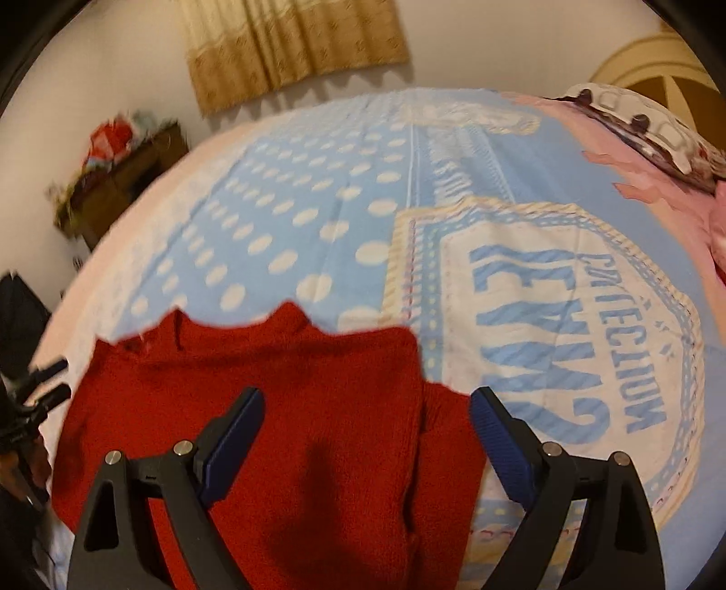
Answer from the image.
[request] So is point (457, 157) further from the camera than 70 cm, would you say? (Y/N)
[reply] N
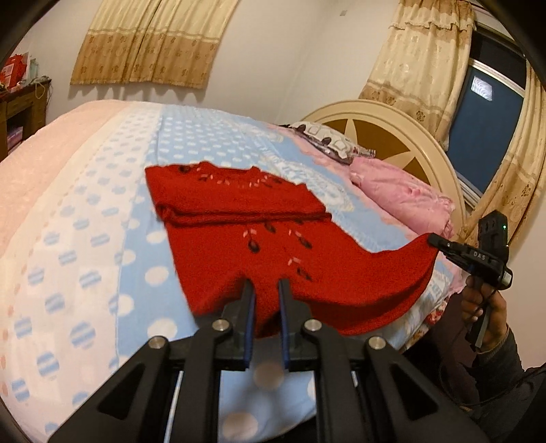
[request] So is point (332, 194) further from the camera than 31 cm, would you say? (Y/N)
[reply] Y
